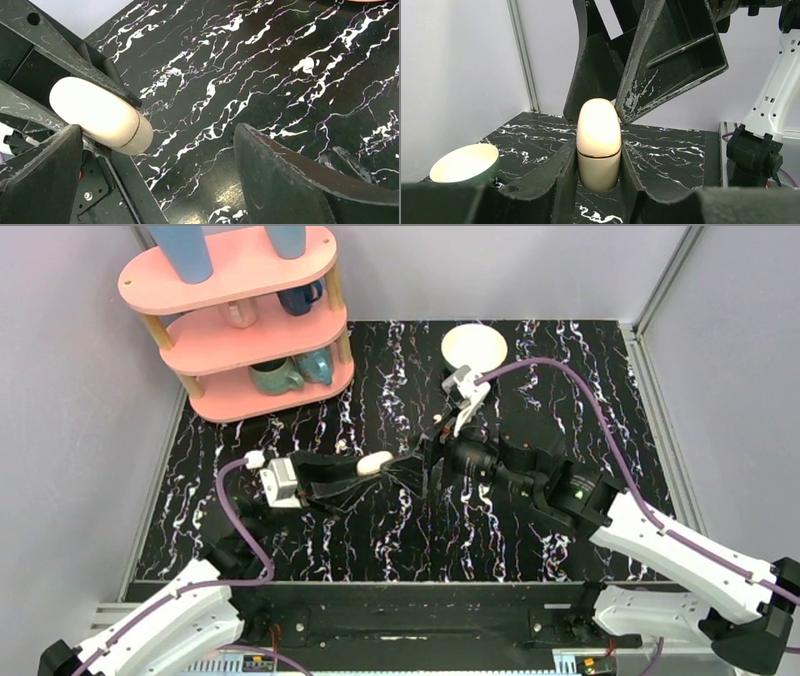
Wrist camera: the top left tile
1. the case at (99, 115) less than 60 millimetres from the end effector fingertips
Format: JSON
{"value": true}
